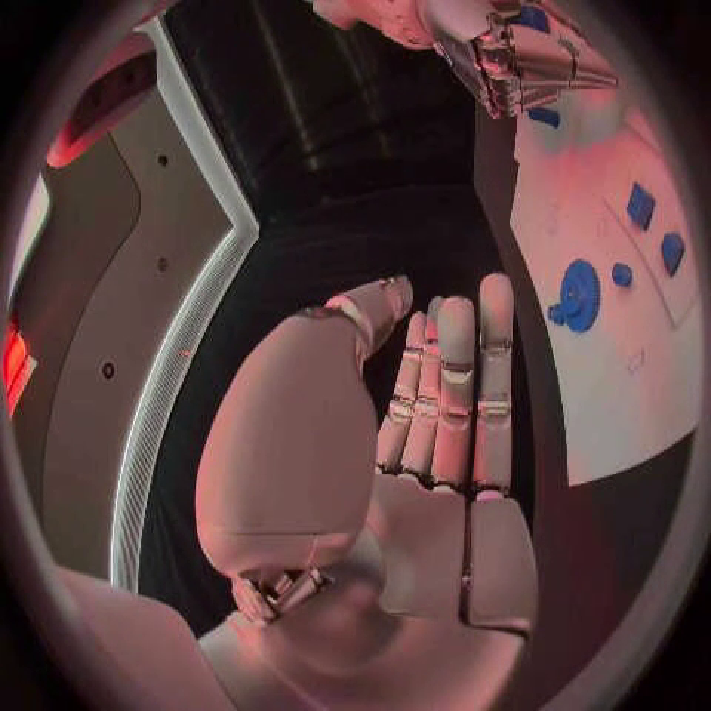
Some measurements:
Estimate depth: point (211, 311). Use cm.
Approximately 108.6 cm
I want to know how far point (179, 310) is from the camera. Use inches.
Approximately 38.5 in
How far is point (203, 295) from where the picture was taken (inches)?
Approximately 41.3 in
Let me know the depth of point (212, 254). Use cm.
Approximately 110.0 cm
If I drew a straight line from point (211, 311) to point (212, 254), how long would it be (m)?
Approximately 0.329 m
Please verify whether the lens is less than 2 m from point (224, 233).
Yes
